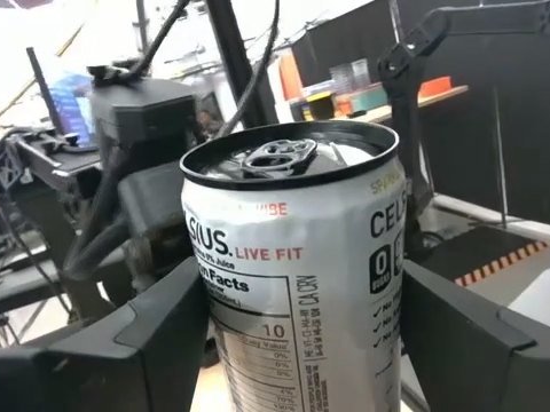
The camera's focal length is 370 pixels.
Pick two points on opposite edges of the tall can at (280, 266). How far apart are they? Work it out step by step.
True size: about 4.8 cm
Edges: (199, 266), (401, 266)
Size in the image = 401 - 199 = 202 px
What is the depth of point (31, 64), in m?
0.77
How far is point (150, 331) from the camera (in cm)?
6.4
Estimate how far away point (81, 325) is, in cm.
55.4
